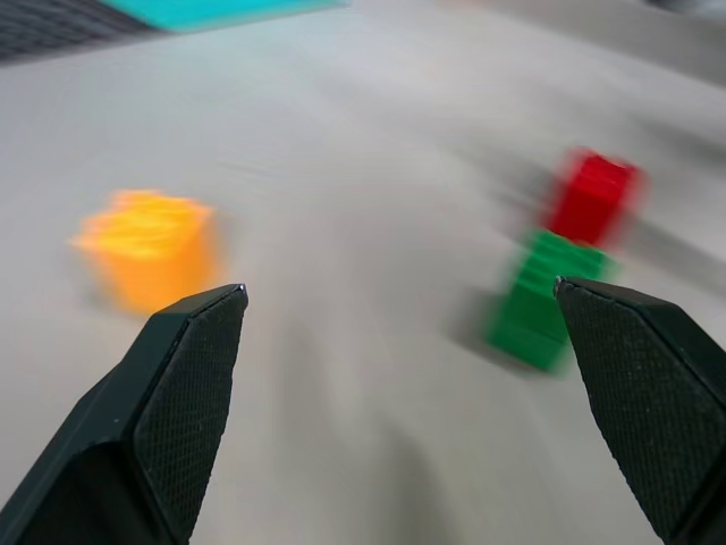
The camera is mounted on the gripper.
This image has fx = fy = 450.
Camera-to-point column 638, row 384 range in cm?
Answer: 7.3 centimeters
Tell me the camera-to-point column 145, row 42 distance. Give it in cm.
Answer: 38.6 centimeters
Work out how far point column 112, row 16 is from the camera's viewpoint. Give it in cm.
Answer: 37.1 centimeters
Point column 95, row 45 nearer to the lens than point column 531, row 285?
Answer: no
